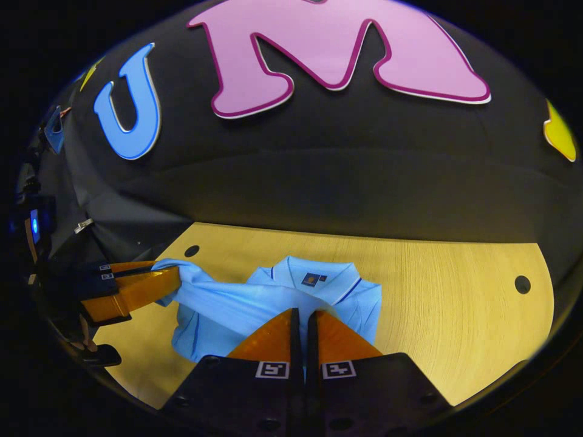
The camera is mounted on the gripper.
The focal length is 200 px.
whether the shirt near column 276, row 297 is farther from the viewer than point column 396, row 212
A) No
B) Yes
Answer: A
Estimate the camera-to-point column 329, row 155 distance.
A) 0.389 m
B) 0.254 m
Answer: B
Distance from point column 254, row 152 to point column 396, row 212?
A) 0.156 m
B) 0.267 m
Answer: B
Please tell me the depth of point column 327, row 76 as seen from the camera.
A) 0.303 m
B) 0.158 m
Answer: B
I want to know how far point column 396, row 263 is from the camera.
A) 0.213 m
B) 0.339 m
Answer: B
